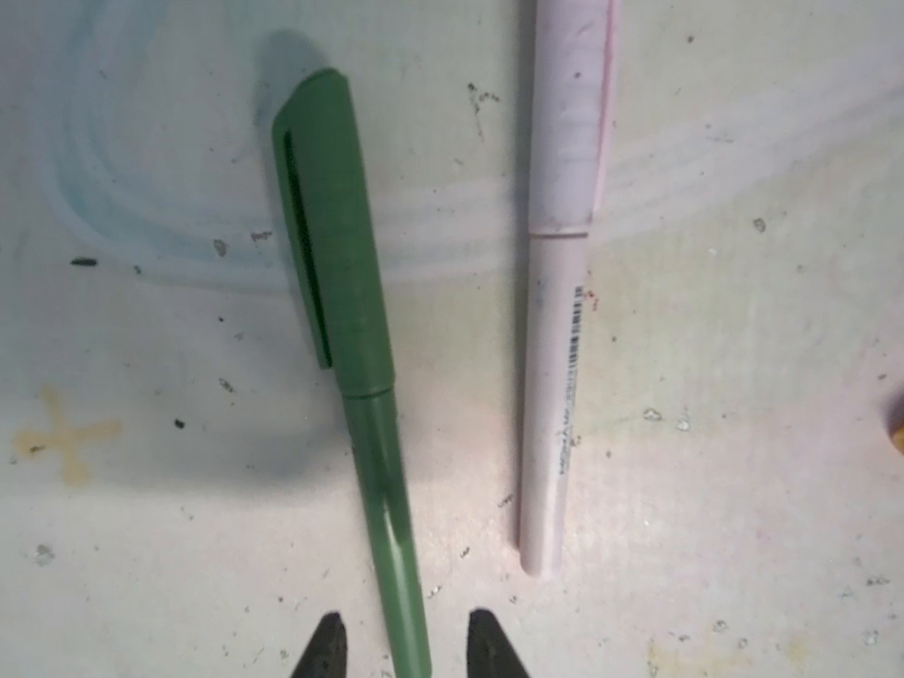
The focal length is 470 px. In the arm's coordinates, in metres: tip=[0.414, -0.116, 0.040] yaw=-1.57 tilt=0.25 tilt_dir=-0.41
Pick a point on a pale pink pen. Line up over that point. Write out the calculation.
Pale pink pen: at (563, 267)
Going straight down, the gripper lands at: (390, 558)
Offset right in the image ≈ 0.038 m
Offset up in the image ≈ 0.066 m
Image right, in the arm's axes = (cos(yaw), sin(yaw)) = (cos(-1.57), sin(-1.57)) = (0.001, -1.000)
Image up, in the arm's axes = (-sin(yaw), cos(yaw)) = (1.000, 0.001)
Move = offset right · image right + offset up · image up = 0.038 · (0.001, -1.000) + 0.066 · (1.000, 0.001) = (0.066, -0.038) m
New position = tip + move = (0.414, -0.116) + (0.066, -0.038) = (0.480, -0.154) m
Length of the move = √(0.066² + (-0.038)²) = 0.076 m
Already lined up (within 0.02 m)? 0.076 ≥ 0.02, so no
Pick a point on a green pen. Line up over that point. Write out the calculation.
Green pen: at (353, 368)
Going straight down, the gripper lands at: (390, 558)
Offset right in the image ≈ -0.008 m
Offset up in the image ≈ 0.046 m
Image right, in the arm's axes = (cos(yaw), sin(yaw)) = (cos(-1.57), sin(-1.57)) = (0.001, -1.000)
Image up, in the arm's axes = (-sin(yaw), cos(yaw)) = (1.000, 0.001)
Move = offset right · image right + offset up · image up = -0.008 · (0.001, -1.000) + 0.046 · (1.000, 0.001) = (0.046, 0.008) m
New position = tip + move = (0.414, -0.116) + (0.046, 0.008) = (0.460, -0.108) m
Length of the move = √(0.046² + 0.008²) = 0.047 m
Already lined up (within 0.02 m)? 0.047 ≥ 0.02, so no
